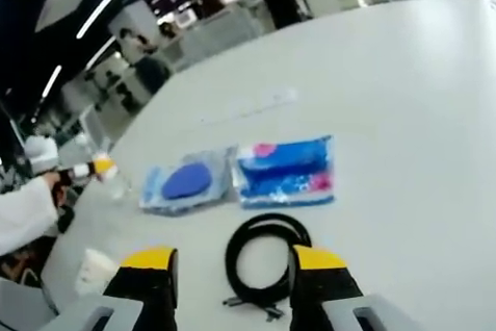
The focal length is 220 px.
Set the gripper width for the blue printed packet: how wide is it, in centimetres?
13.5 cm
